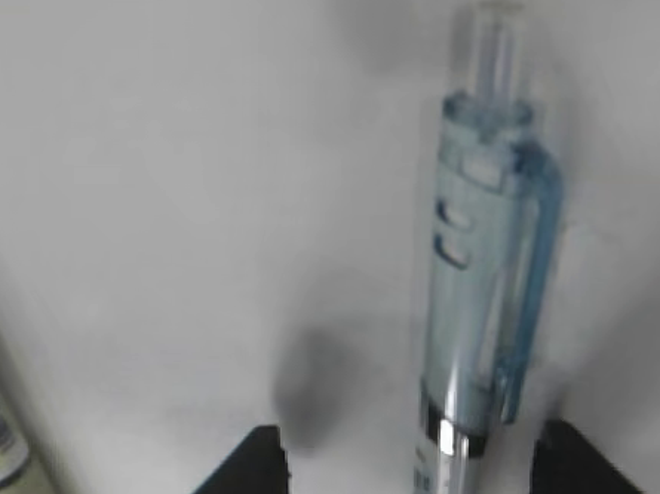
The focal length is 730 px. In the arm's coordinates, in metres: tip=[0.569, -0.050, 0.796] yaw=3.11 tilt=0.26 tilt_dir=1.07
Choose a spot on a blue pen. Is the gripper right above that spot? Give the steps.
Blue pen: pixel (467, 439)
Where the gripper would land: (405, 445)
Gap right in the image ≈ 0.011 m
Gap up in the image ≈ 0.009 m
Image right, in the arm's axes = (cos(yaw), sin(yaw)) = (cos(3.11), sin(3.11)) = (-1.000, 0.032)
Image up, in the arm's axes = (-sin(yaw), cos(yaw)) = (-0.032, -1.000)
Move = gap right × image right + gap up × image up = 0.011 × (-1.000, 0.032) + 0.009 × (-0.032, -1.000) = (-0.011, -0.009) m
New position = tip + move = (0.569, -0.050) + (-0.011, -0.009) = (0.558, -0.059) m
Length of the move = √((-0.011)² + (-0.009)²) = 0.014 m
Lined up (within 0.02 m)? 0.014 < 0.02, so yes
